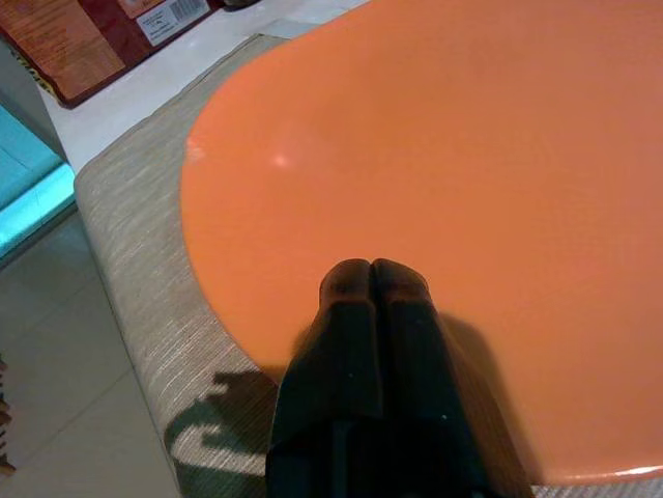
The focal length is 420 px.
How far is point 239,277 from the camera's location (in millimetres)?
149

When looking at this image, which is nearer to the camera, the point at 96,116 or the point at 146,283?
the point at 146,283

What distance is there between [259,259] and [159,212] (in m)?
0.081

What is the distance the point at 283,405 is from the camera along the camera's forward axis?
0.218 ft

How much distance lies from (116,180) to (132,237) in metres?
0.063

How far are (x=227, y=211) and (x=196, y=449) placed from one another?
3.52 inches

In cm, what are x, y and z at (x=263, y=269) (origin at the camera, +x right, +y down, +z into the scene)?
(-2.5, 0.8, 14.8)

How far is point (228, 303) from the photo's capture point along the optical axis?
0.143 metres

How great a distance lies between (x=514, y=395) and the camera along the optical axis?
0.092 m

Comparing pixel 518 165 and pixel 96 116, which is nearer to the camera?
pixel 518 165

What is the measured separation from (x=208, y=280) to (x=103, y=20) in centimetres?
31.4

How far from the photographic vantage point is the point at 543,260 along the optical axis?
112 mm

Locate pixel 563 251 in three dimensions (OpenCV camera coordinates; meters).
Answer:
(0.062, 0.001, 0.112)

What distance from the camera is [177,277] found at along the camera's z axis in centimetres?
16.7

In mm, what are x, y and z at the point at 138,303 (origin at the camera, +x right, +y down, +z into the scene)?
(-81, 23, 171)

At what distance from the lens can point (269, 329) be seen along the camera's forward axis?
0.133 meters

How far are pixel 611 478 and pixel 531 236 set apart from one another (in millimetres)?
61

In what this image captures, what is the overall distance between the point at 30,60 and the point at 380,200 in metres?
0.353

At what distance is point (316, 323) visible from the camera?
0.078 metres

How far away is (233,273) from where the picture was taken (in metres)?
0.151

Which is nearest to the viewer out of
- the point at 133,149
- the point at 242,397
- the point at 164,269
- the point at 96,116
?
the point at 242,397

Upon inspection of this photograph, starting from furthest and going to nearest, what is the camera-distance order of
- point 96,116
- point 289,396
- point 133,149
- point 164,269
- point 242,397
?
1. point 96,116
2. point 133,149
3. point 164,269
4. point 242,397
5. point 289,396
